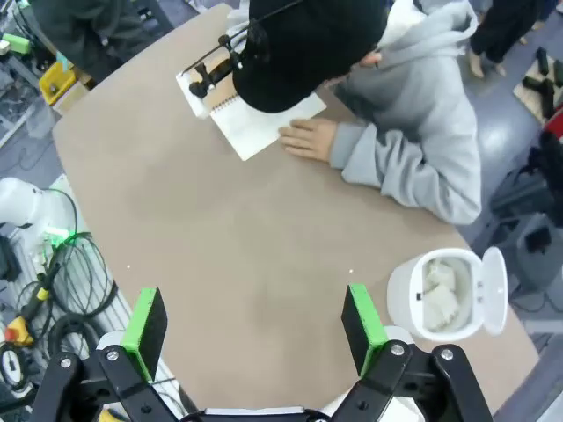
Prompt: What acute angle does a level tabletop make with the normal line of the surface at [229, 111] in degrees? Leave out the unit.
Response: 89

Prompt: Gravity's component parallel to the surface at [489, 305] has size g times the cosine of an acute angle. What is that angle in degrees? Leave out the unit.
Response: 15

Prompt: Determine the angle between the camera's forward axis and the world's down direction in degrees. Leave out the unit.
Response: 15

